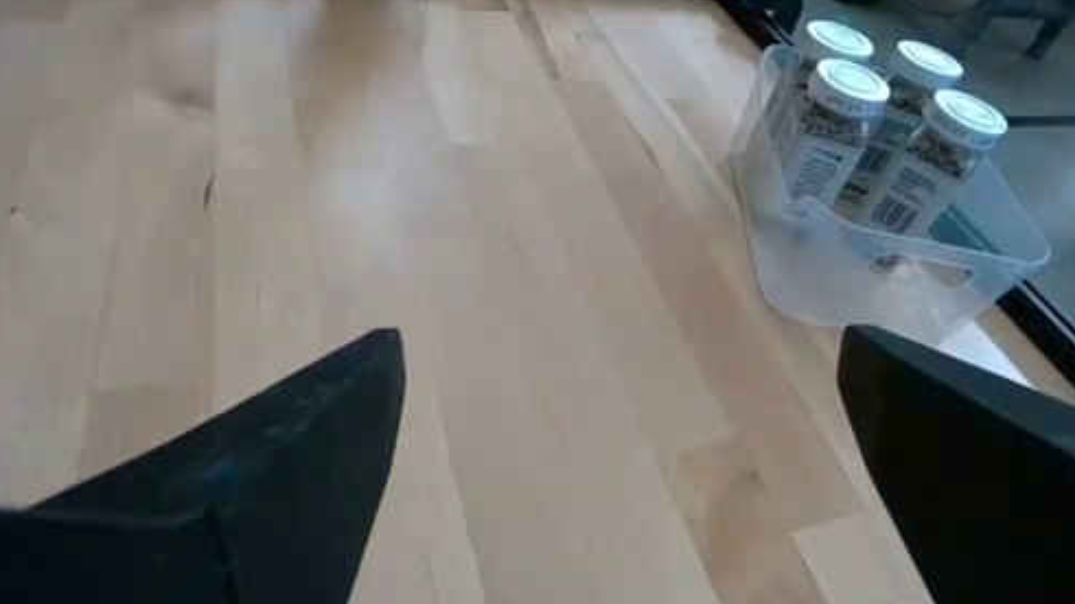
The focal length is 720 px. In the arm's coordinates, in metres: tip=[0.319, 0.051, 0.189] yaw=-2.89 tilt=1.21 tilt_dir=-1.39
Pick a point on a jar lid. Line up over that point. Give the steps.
Jar lid: at (964, 119)
Where the gripper would land: below the image
Offset right in the image ~ 0.245 m
Offset up in the image ~ 0.287 m
Image right, in the arm's axes = (cos(yaw), sin(yaw)) = (cos(-2.89), sin(-2.89)) = (-0.969, -0.249)
Image up, in the arm's axes = (-sin(yaw), cos(yaw)) = (0.249, -0.969)
Move = offset right * image right + offset up * image up = 0.245 * (-0.969, -0.249) + 0.287 * (0.249, -0.969) = (-0.166, -0.339) m
New position = tip + move = (0.319, 0.051) + (-0.166, -0.339) = (0.153, -0.288) m
Distance to move = sqrt((-0.166)**2 + (-0.339)**2) = 0.377 m
Lined up already (within 0.02 m)? 0.377 >= 0.02, so no
